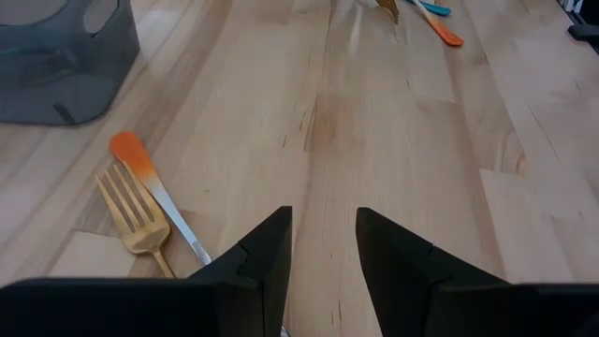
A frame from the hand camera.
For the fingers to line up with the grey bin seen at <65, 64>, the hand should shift 6.4 in to the left.
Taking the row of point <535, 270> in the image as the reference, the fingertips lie above it.
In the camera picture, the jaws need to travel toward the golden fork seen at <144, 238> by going down.
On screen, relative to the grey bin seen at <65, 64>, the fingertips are lower.
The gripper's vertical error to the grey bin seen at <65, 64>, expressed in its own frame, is 2.1 in up.
